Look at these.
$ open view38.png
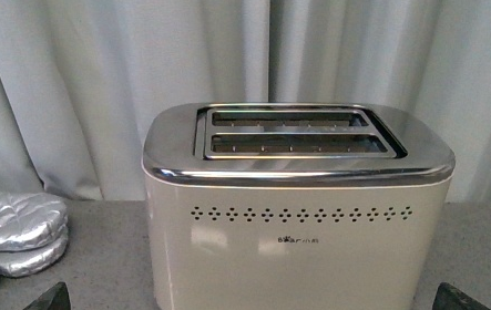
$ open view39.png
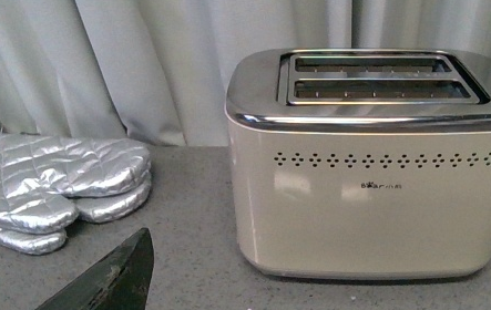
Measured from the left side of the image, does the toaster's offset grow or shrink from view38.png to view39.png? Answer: grow
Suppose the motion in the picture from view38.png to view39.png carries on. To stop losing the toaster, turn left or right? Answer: right
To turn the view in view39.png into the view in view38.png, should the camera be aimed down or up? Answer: up
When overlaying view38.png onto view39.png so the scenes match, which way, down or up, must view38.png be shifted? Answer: up
